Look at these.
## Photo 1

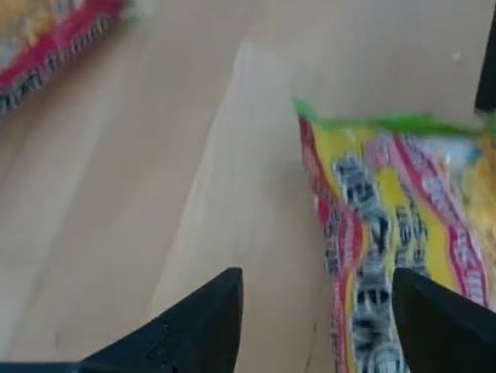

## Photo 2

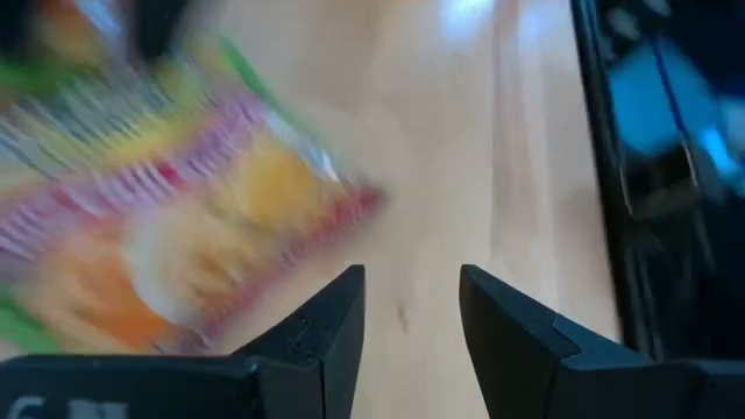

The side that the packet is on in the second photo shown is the left.
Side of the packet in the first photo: right.
